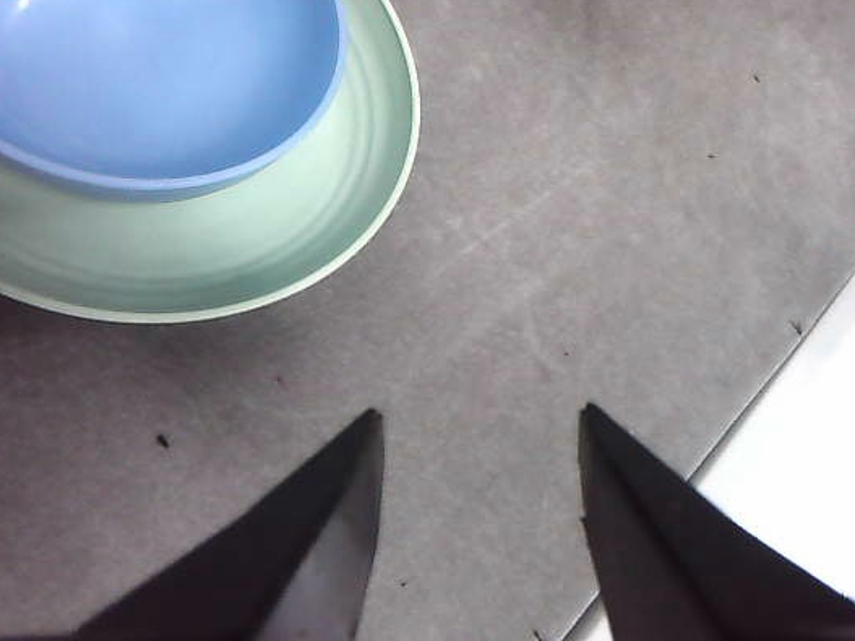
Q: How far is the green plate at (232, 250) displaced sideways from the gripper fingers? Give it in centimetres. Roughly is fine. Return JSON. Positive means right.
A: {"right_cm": -10}
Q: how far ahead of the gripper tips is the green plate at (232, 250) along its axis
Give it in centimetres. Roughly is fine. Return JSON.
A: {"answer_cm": 15}
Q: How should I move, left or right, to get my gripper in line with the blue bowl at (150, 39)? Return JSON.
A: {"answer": "left"}
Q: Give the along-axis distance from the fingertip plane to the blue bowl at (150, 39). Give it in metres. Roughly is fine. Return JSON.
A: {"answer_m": 0.20}
